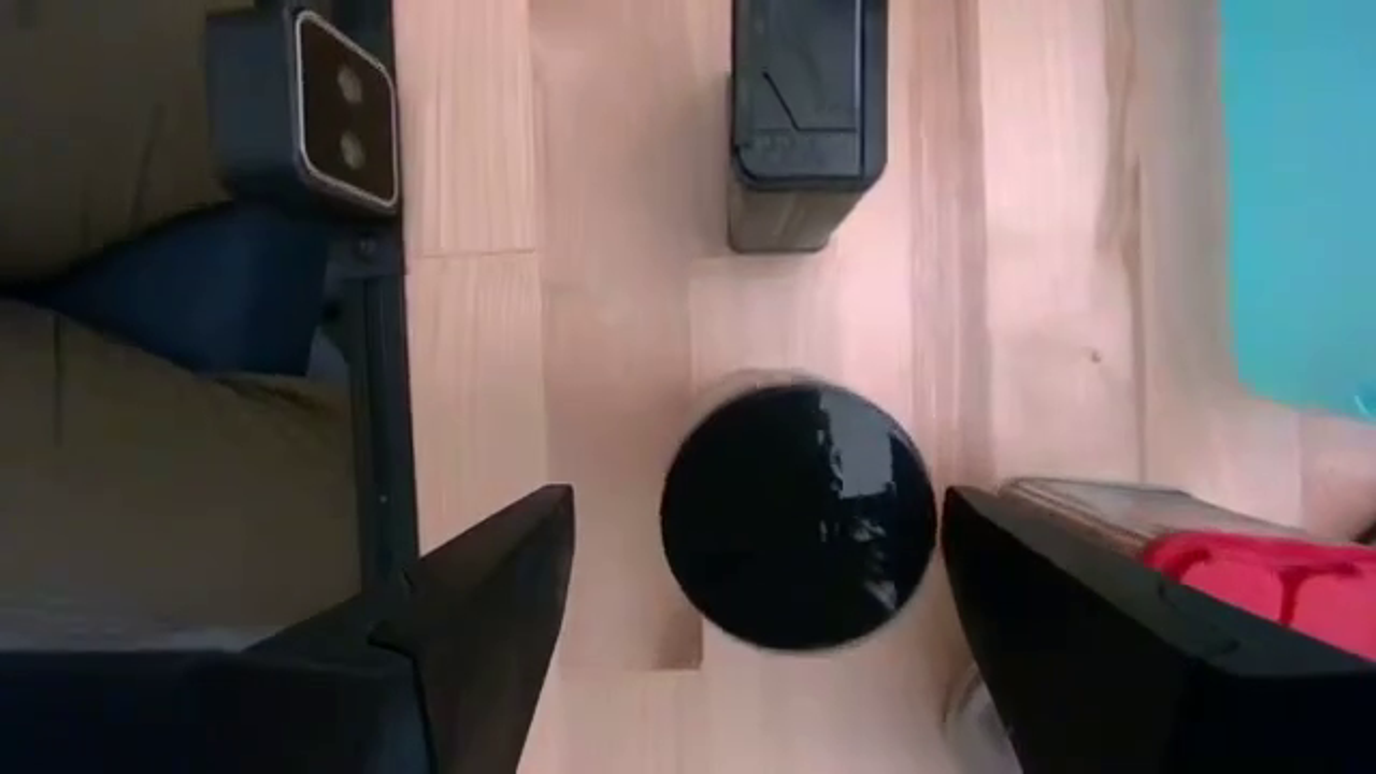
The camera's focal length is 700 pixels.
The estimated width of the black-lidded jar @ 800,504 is 4.2 centimetres.
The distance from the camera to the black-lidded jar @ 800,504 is 10.7 centimetres.
